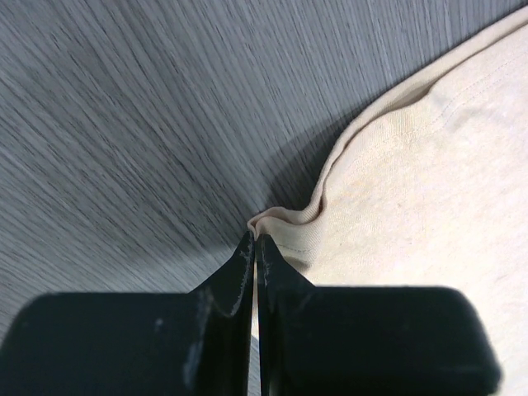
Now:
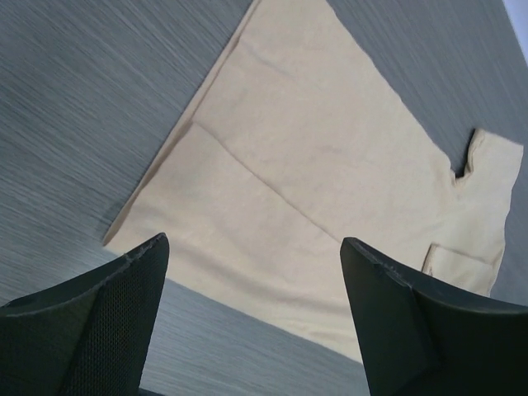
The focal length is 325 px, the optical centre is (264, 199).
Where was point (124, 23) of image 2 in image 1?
out of view
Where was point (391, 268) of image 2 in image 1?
on the gripper
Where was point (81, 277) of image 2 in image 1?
on the gripper
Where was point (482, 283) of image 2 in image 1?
out of view
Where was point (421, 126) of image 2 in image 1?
out of view
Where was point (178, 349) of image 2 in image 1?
out of view
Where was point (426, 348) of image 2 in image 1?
on the gripper
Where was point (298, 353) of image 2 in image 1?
out of view
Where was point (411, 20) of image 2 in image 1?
out of view
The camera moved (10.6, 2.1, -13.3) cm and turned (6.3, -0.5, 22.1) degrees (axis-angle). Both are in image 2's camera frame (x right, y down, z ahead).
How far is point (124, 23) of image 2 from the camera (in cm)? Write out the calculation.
Match in image 1: out of view, so can't triangulate
Depth ≈ 25.0 cm
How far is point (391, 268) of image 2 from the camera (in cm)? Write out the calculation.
Match in image 1: it moves with the camera, so can't triangulate
Depth ≈ 9.9 cm
